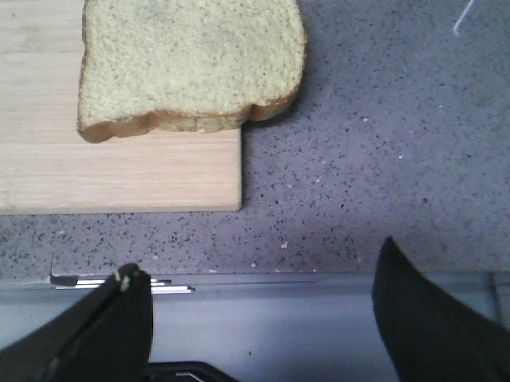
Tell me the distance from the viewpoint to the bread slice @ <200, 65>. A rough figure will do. Around 246mm
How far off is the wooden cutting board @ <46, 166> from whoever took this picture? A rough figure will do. Around 242mm
